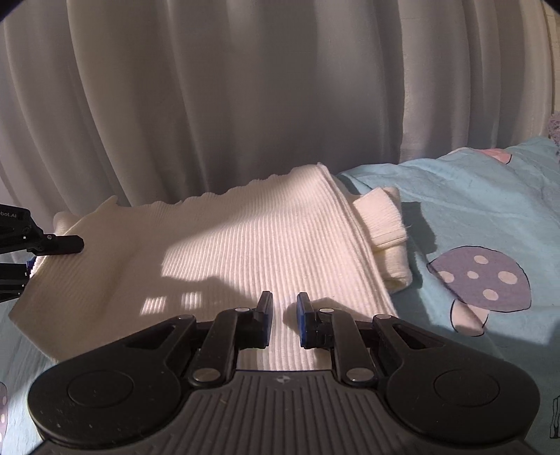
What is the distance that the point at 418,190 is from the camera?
0.889 ft

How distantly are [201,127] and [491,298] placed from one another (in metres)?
0.421

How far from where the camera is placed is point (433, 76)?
29.9 centimetres

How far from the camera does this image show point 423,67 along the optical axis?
295 mm

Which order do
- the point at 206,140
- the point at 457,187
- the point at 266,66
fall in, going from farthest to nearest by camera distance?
the point at 206,140 → the point at 266,66 → the point at 457,187

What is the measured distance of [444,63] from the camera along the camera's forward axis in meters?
0.282

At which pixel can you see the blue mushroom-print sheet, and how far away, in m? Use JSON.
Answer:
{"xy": [473, 217], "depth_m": 0.221}

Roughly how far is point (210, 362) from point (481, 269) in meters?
0.221

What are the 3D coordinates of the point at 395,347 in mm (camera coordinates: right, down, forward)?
(31, 31, 66)

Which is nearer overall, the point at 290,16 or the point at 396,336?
the point at 396,336

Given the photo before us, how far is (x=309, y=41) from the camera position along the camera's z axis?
288mm

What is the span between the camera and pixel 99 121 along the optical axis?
0.303 metres

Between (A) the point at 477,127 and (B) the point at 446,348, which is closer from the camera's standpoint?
(B) the point at 446,348

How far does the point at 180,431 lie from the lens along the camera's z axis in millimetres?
37

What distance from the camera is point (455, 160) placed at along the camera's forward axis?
290 millimetres

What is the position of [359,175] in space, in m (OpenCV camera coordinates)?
(0.101, -0.087, 0.343)

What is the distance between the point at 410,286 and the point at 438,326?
4.4cm

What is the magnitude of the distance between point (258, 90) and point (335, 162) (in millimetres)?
172
